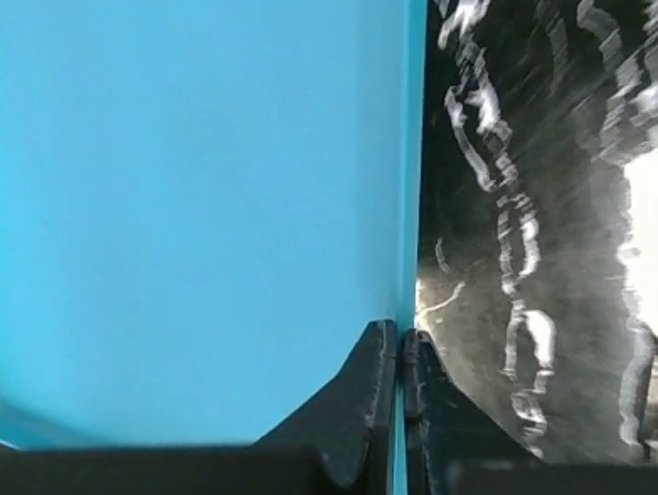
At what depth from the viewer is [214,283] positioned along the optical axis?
163 millimetres

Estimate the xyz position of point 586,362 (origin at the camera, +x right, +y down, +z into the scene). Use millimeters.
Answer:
(115, 51, 280)

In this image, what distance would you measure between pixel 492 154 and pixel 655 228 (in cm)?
7.5

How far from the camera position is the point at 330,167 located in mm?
146

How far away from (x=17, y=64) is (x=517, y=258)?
0.196 metres

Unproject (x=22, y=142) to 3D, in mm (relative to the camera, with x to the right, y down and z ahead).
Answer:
(-77, -27, 177)

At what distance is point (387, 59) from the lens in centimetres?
13.7

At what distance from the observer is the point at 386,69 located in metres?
0.137

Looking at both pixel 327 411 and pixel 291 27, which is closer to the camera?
pixel 327 411

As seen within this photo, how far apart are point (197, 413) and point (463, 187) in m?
0.153

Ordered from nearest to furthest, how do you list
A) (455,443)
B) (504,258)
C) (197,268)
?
(455,443) < (197,268) < (504,258)

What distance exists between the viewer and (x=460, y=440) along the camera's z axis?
79mm

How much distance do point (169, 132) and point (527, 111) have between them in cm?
15.9

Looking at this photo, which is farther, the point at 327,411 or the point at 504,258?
the point at 504,258

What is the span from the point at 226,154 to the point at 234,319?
1.55 inches

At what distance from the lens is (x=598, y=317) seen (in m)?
0.274

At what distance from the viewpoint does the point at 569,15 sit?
249 mm

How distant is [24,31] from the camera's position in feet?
0.568

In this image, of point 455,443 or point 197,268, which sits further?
point 197,268

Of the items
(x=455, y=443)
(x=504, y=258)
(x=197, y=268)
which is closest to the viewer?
(x=455, y=443)

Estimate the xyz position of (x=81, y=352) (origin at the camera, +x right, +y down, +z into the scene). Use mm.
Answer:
(-65, 28, 183)

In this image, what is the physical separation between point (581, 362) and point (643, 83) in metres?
0.122

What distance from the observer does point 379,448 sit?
0.079 metres
